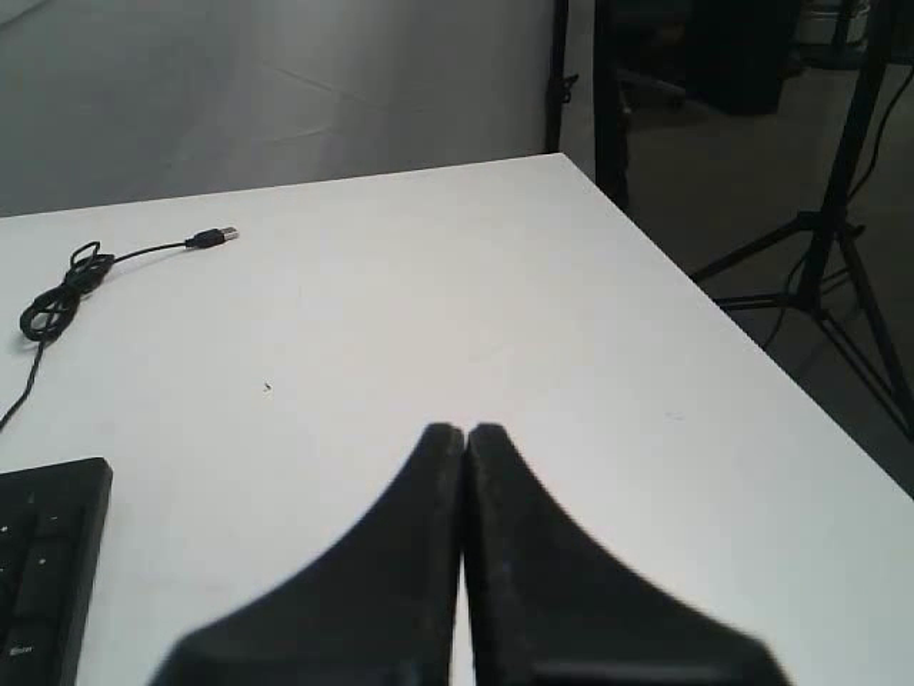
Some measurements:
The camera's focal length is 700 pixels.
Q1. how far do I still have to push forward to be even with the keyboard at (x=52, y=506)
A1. 17.1 centimetres

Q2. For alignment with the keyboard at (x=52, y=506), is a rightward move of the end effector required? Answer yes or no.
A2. no

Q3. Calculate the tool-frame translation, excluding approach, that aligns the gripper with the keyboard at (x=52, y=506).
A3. 18.1 centimetres left, then 11.9 centimetres down

